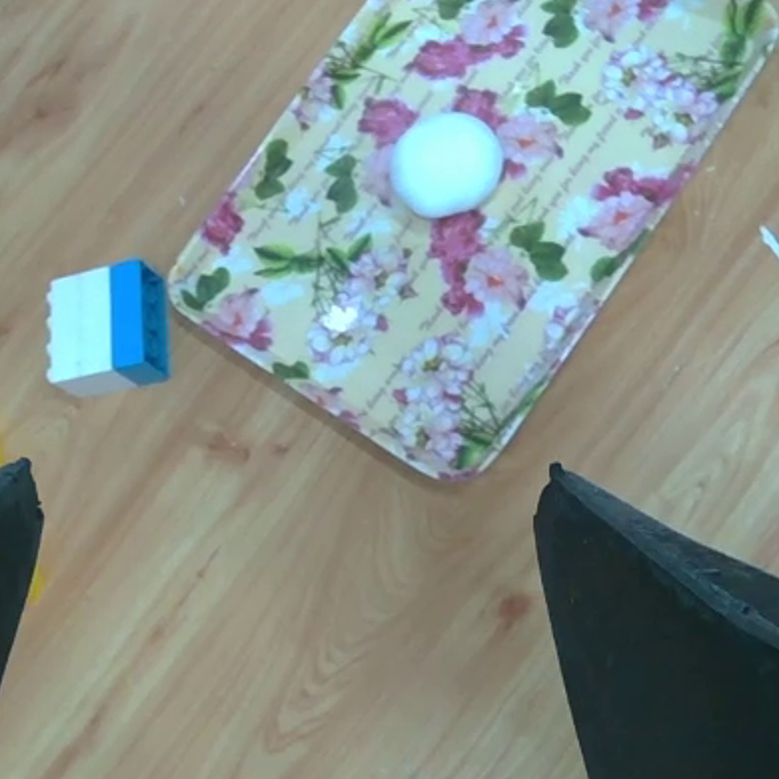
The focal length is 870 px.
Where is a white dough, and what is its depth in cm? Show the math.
Location: (444, 164)
Edges: (391, 182), (499, 146)
Size in pixels = √((499 − 391)² + (182 − 146)²) = 114 px
Real size ≈ 5.7 cm
Distance = focal length × real size / size in pixels = 870 × 5.7 / 114 = 43.5 cm
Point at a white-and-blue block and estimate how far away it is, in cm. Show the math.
Location: (110, 354)
Edges: (103, 267), (110, 391)
Size in pixels = √((110 − 103)² + (391 − 267)²) = 124 px
Real size ≈ 7.0 cm
Distance = focal length × real size / size in pixels = 870 × 7.0 / 124 = 49.1 cm
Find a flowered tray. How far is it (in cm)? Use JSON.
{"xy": [416, 318], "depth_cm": 45.2}
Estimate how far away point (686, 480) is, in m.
0.391
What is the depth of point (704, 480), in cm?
38.8
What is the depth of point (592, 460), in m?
0.406
